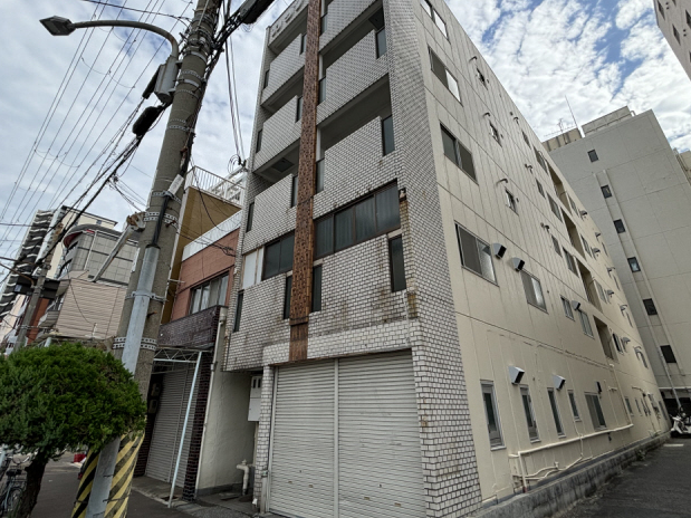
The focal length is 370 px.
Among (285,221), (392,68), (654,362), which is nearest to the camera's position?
(392,68)

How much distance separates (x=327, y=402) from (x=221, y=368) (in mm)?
4799

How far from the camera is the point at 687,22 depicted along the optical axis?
2008 centimetres

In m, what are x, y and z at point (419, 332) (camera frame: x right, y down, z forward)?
(1.38, 1.35, 7.02)

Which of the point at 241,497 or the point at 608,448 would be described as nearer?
the point at 241,497

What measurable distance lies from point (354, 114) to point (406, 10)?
3499mm

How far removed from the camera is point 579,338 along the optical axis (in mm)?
15651

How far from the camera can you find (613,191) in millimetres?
39126

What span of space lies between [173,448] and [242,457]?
3.08 metres

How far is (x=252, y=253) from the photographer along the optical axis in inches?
482

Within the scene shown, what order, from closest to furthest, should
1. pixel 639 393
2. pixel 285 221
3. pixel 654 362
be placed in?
pixel 285 221
pixel 639 393
pixel 654 362

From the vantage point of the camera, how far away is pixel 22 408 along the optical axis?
3.31 metres

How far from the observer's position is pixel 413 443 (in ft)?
22.5

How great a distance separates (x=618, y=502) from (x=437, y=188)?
937 centimetres

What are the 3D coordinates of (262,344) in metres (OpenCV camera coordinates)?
(-2.28, 2.31, 10.24)

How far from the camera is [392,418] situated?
7276mm

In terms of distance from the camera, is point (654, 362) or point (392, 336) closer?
point (392, 336)

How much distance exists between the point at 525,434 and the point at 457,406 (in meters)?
3.03

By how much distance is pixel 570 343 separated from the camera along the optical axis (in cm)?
1426

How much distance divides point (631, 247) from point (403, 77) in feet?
126

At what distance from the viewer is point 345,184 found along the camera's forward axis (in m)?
9.71

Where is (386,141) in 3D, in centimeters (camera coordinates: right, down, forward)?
(106, -307, 933)
